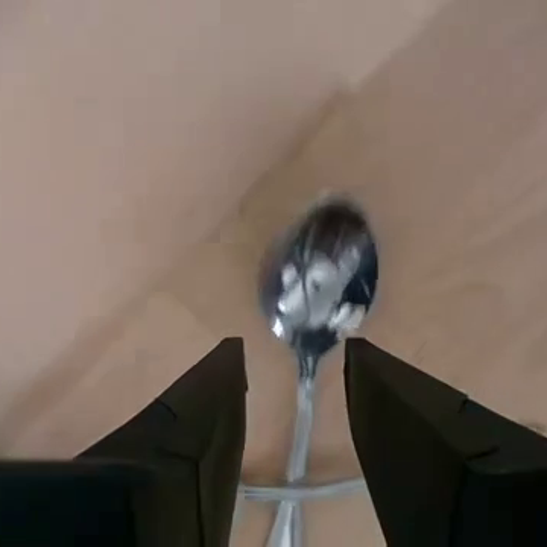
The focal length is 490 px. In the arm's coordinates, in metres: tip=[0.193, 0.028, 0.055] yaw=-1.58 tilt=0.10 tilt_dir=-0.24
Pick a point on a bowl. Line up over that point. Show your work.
Bowl: at (324, 284)
Going straight down, the gripper lands at: (279, 307)
Offset right in the image ≈ 0.013 m
Offset up in the image ≈ 0.008 m
Image right, in the arm's axes = (cos(yaw), sin(yaw)) = (cos(-1.58), sin(-1.58)) = (-0.009, -1.000)
Image up, in the arm's axes = (-sin(yaw), cos(yaw)) = (1.000, -0.009)
Move = offset right * image right + offset up * image up = 0.013 * (-0.009, -1.000) + 0.008 * (1.000, -0.009) = (0.008, -0.013) m
Target = tip + move = (0.193, 0.028) + (0.008, -0.013) = (0.201, 0.015) m
Distance to move = sqrt(0.008^2 + (-0.013)^2) = 0.015 m
Lined up already (within 0.02 m)? 0.015 < 0.02, so yes
